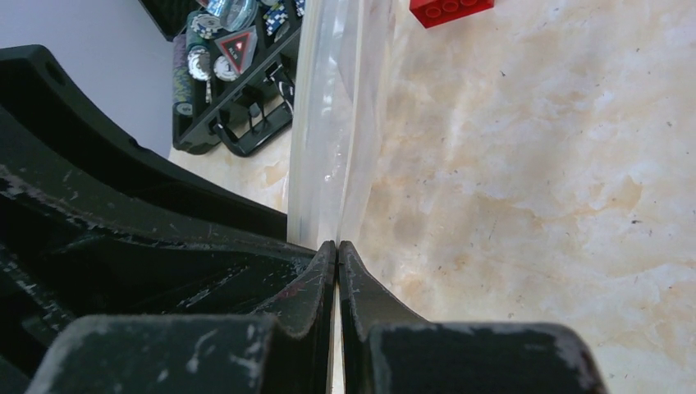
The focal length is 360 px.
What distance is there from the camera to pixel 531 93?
10.34 inches

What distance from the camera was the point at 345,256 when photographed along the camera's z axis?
0.401 ft

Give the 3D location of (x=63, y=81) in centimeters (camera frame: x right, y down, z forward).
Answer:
(-9.0, -3.7, 11.1)

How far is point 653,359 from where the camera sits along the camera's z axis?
7.61 inches

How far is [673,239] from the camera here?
0.648 feet

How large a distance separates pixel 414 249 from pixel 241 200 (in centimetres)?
18.6

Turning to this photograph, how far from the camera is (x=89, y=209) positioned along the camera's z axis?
88mm

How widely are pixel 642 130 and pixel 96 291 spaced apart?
28.8 cm

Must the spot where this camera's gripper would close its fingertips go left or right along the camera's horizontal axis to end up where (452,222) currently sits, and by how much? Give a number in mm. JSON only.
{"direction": "right", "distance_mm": 87}

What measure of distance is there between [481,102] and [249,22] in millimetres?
316

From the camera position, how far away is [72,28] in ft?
1.871

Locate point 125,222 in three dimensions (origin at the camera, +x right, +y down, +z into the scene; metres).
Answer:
(-0.060, 0.006, 0.096)

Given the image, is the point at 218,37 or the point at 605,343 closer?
the point at 605,343

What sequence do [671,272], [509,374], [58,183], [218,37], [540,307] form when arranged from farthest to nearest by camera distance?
[218,37], [540,307], [671,272], [58,183], [509,374]

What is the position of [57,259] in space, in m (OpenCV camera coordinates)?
(-0.075, 0.016, 0.091)

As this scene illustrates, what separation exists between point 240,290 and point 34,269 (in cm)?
6.0

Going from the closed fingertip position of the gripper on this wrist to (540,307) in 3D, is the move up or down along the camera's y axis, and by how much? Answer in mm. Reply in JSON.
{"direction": "down", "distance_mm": 51}

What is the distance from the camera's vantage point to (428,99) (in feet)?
1.045

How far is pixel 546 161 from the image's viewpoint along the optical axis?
247 millimetres

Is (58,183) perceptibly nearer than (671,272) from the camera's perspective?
Yes

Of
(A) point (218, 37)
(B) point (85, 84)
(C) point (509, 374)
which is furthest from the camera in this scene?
(B) point (85, 84)

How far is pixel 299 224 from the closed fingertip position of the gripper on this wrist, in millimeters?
23

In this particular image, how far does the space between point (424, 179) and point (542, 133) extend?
0.096 m

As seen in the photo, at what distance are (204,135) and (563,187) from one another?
444 mm

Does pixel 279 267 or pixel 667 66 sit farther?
pixel 667 66

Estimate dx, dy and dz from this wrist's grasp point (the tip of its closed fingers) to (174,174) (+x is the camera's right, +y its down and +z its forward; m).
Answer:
(-0.061, -0.030, -0.016)

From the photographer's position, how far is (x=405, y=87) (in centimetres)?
33.8
